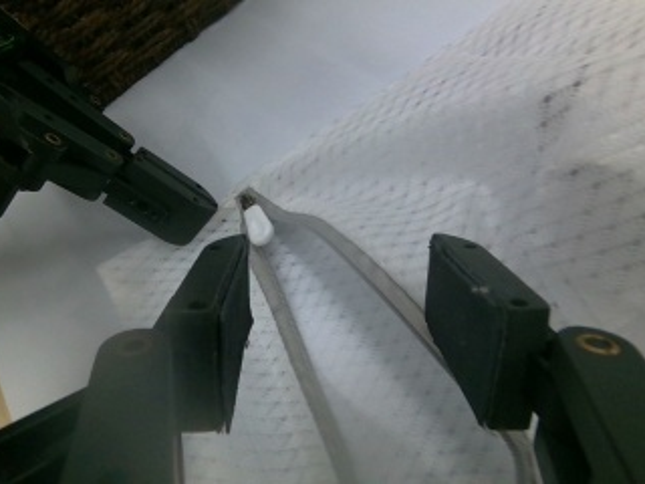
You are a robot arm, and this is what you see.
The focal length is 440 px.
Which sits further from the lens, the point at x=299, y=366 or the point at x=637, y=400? the point at x=299, y=366
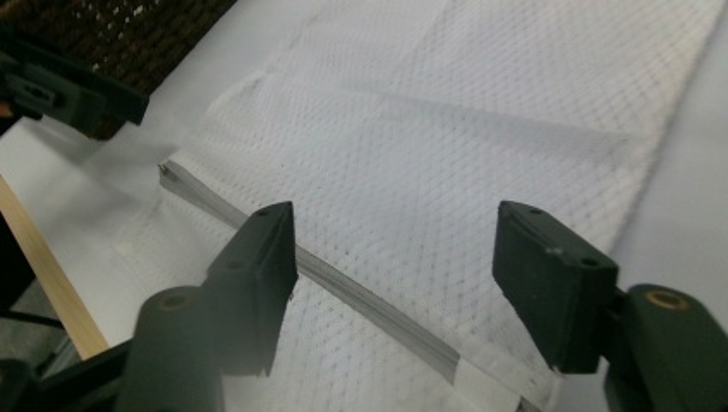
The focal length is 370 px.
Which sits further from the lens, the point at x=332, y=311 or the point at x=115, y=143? the point at x=115, y=143
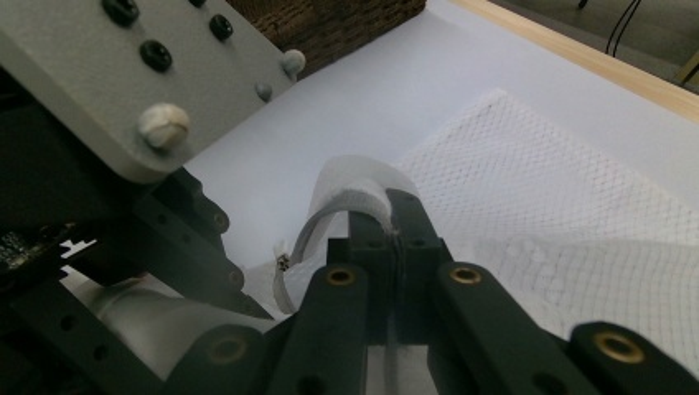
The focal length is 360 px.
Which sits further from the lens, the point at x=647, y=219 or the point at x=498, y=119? the point at x=498, y=119
